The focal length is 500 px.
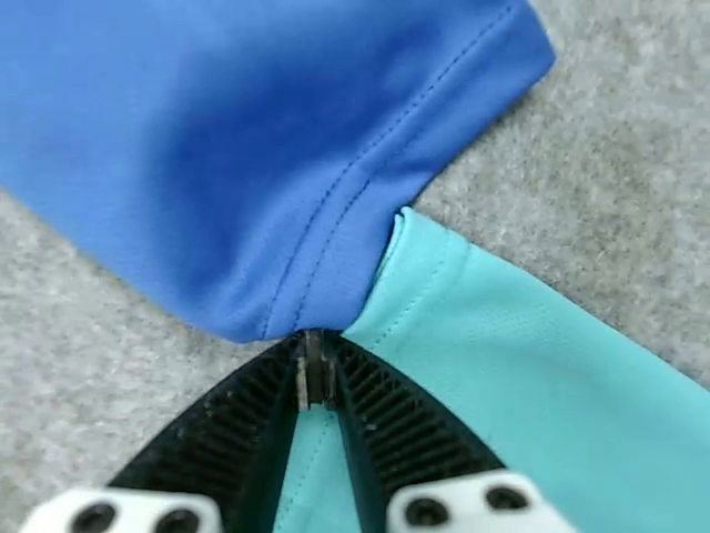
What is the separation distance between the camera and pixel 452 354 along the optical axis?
13.1cm

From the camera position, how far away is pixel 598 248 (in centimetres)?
14.5

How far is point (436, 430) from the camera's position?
0.09 m

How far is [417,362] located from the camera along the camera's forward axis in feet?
0.43

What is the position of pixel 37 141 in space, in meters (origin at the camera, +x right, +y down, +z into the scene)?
(-0.062, -0.024, 0.103)

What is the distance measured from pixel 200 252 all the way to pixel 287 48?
0.05 m

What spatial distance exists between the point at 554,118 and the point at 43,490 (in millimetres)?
166

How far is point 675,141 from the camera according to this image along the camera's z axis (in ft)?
0.48

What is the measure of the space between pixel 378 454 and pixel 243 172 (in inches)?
2.57

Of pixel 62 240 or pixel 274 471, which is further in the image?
pixel 62 240

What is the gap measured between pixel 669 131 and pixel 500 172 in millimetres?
52

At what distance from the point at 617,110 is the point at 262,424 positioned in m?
0.13

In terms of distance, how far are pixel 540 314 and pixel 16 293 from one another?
0.13 metres

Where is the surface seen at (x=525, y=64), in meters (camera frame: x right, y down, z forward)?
(0.045, -0.048, 0.125)

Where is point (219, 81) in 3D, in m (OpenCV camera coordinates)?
(-0.024, -0.035, 0.101)

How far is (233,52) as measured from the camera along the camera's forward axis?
9.9cm

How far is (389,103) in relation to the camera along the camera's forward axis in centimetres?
12.0

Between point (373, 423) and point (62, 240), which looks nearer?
point (373, 423)

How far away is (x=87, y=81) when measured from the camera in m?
0.10

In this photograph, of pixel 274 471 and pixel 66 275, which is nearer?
pixel 274 471

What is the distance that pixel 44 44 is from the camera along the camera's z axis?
9.8 cm
